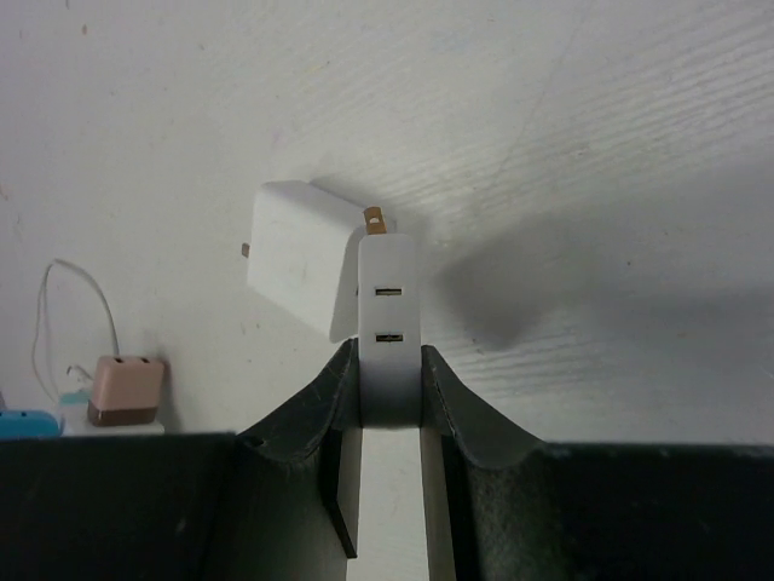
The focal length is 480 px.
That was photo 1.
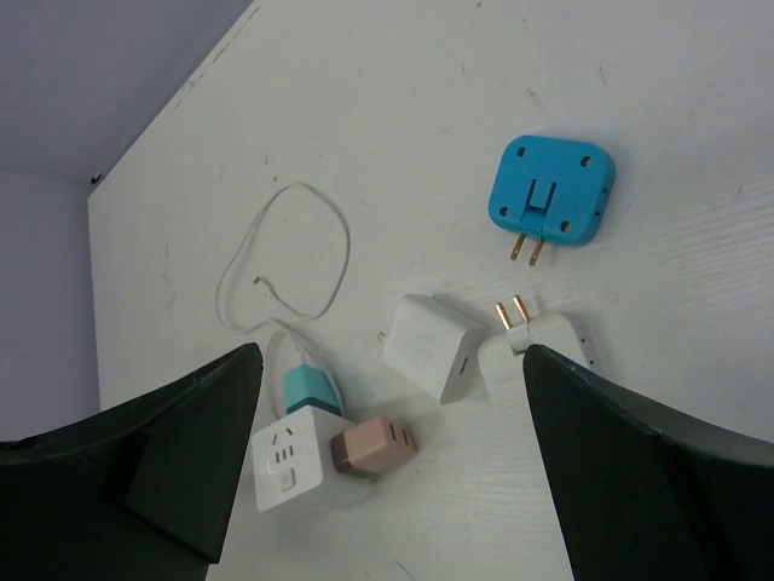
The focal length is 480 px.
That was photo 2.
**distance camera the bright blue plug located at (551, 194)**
267 millimeters

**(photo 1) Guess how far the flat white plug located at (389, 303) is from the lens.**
128 millimeters

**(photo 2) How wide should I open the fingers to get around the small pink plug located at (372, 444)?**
60 millimeters

